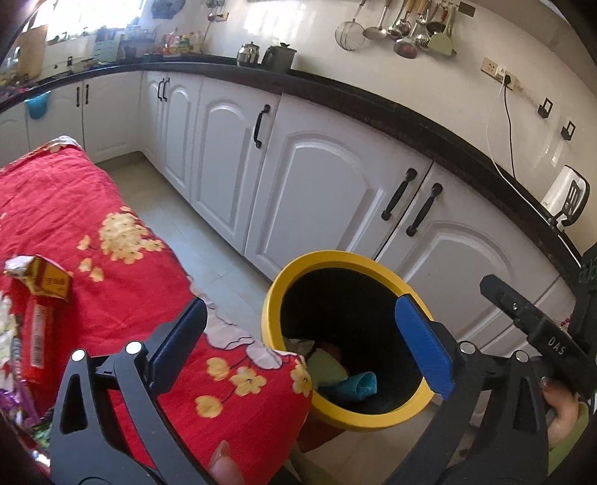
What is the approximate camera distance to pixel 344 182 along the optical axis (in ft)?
1.636

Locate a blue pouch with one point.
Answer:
(37, 106)

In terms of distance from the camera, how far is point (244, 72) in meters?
0.506

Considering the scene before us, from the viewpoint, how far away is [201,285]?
833 mm

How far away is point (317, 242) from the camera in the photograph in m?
0.613

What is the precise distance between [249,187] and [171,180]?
2.142 feet

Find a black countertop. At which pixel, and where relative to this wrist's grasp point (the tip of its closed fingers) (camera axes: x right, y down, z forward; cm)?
(373, 108), offset (14.2, -27.8, 23.9)

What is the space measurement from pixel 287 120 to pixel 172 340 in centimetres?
55.6

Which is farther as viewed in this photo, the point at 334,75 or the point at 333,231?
the point at 334,75

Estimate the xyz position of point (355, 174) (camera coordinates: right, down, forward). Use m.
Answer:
(0.125, -0.136, 0.475)

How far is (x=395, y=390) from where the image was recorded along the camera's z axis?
27.9 cm

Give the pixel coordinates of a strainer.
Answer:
(350,36)

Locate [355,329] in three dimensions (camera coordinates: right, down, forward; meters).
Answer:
(0.115, 0.184, 0.424)

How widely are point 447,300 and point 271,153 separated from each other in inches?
22.81

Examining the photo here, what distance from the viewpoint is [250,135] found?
0.611 m

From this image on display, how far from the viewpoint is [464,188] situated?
33.9 centimetres

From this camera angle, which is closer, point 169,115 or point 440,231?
point 440,231

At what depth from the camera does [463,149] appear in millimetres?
686

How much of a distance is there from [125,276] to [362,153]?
0.456 m

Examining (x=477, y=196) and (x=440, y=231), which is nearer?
(x=477, y=196)
